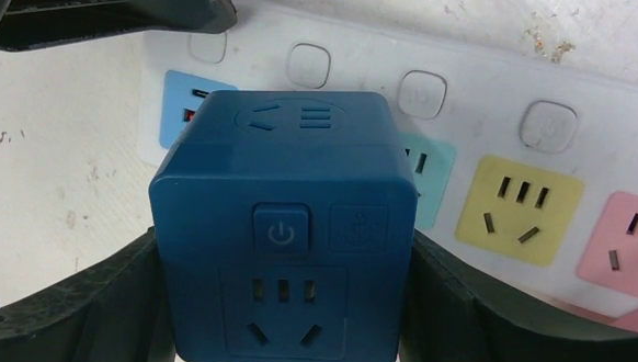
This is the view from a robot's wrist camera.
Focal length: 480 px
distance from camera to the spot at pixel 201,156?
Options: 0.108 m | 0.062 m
0.108 m

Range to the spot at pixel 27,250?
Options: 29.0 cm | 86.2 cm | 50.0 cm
29.0 cm

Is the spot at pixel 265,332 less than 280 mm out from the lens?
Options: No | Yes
Yes

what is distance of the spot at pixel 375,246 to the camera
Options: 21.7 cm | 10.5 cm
10.5 cm

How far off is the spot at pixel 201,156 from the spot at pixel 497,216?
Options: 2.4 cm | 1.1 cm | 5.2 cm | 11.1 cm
11.1 cm

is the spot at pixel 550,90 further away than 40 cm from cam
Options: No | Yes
No

